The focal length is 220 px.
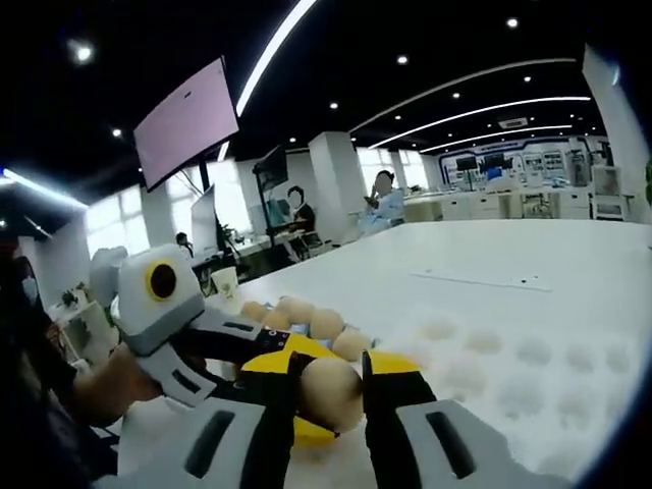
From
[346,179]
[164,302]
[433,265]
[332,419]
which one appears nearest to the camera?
[332,419]

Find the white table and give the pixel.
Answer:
(571, 255)

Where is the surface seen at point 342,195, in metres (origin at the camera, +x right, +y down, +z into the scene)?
(0.263, -1.130, 4.123)

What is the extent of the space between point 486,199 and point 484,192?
101 mm

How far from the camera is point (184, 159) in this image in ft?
2.195

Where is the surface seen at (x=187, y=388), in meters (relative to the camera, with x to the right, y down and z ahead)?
(-0.081, 0.078, 0.085)

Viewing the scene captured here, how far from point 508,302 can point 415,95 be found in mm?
4152

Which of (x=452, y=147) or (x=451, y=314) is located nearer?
(x=451, y=314)

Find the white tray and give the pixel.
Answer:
(530, 367)

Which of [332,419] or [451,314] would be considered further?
[451,314]

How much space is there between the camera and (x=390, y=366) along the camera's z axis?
86 mm

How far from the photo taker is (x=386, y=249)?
689 mm

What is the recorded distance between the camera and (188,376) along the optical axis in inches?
3.72

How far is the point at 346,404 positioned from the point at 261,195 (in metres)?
2.001

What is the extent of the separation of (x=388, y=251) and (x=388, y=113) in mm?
4405

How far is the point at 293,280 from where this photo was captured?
1.939 feet

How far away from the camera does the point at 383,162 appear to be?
559.7 cm

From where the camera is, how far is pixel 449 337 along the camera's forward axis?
17.1 cm

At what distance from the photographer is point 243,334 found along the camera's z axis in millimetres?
142
